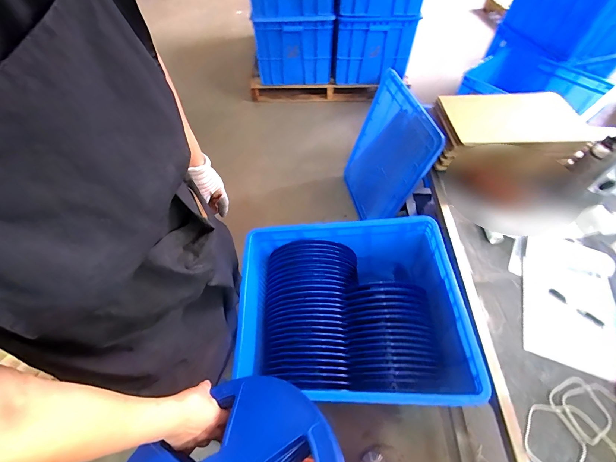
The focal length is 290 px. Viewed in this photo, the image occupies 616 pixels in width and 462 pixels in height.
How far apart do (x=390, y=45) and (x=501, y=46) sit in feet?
2.55

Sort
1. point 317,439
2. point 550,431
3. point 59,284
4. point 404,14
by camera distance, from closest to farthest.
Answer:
point 59,284 → point 317,439 → point 550,431 → point 404,14

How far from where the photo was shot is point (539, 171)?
35.75 inches

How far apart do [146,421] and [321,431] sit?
22.5 cm

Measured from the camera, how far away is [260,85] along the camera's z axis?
198.7 centimetres

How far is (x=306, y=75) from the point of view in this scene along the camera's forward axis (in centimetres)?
184.9

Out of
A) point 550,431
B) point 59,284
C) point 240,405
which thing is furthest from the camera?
point 550,431

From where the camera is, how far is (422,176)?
101.8 cm

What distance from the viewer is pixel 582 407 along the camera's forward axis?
1.974 feet

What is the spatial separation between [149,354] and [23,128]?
474 millimetres

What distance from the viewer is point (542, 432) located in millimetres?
588

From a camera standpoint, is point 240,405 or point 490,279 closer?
point 240,405

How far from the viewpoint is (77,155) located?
188mm

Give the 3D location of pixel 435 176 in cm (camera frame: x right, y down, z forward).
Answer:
(45.0, -19.3, 100.8)

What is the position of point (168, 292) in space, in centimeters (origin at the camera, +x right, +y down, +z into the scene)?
(-20.4, 9.0, 41.9)

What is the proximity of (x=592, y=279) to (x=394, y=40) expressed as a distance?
1.60 metres

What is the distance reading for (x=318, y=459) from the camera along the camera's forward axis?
366mm

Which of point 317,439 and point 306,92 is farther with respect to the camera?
point 306,92

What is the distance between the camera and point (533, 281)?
752 mm

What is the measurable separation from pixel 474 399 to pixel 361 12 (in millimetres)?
1827

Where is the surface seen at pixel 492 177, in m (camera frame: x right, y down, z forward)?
(0.600, -0.173, 0.934)

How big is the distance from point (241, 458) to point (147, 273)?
0.910ft

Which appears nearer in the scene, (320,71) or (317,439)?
(317,439)
